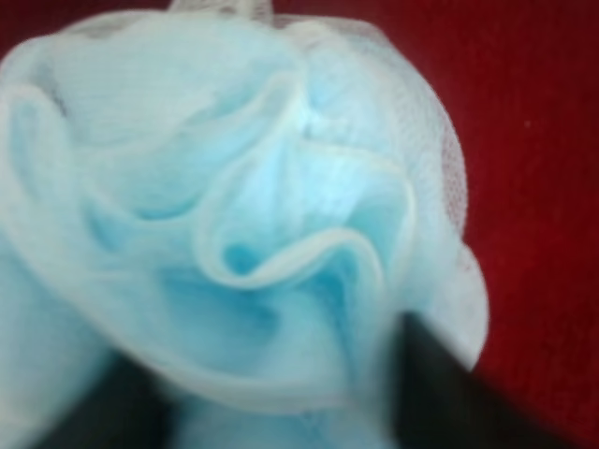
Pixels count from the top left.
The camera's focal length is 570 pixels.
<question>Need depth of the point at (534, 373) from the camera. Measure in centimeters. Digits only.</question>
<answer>18.9</answer>
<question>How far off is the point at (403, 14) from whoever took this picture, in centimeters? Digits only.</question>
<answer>19.5</answer>
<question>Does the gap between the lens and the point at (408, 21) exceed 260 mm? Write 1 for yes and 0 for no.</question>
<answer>0</answer>
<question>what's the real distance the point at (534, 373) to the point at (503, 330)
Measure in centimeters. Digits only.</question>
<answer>1.7</answer>
